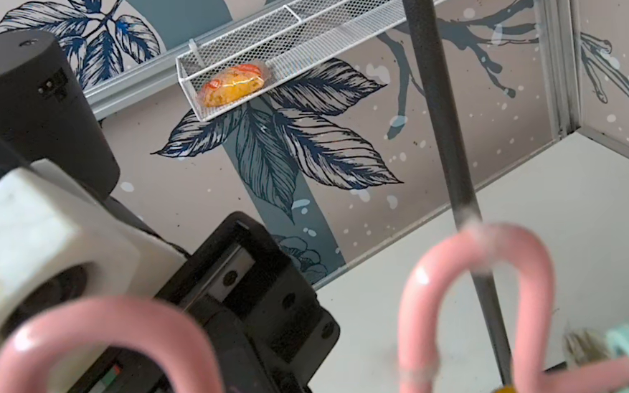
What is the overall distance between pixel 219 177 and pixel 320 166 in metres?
0.15

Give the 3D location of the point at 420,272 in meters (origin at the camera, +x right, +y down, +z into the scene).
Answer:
(0.016, 0.010, 0.071)

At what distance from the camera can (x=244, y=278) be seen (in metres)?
0.18

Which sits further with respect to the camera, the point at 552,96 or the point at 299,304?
the point at 552,96

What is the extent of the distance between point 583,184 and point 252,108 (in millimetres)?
494

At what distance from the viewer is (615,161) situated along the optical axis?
689 millimetres

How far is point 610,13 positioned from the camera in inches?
25.57

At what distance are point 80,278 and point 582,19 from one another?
2.646ft

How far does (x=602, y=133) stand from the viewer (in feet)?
2.52

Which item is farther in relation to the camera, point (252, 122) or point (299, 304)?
point (252, 122)

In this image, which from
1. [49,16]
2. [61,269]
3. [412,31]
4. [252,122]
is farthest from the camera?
[252,122]

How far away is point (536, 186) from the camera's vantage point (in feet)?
2.37

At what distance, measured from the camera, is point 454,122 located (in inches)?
12.03

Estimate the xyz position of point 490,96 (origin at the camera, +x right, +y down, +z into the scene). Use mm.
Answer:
(299, -157, 776)

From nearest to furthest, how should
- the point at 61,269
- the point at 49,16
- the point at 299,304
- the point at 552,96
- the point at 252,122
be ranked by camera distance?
the point at 61,269, the point at 299,304, the point at 49,16, the point at 252,122, the point at 552,96

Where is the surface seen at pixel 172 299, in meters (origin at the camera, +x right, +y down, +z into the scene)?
(-0.046, 0.031, 0.167)

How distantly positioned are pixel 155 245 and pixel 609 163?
73.3 cm

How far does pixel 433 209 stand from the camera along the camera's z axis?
84.3 centimetres

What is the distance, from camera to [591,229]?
0.62m

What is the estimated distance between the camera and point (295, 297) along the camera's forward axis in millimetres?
190

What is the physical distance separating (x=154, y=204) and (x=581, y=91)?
0.70m

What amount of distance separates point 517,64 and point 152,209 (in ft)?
1.99

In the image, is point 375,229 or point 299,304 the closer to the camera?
point 299,304
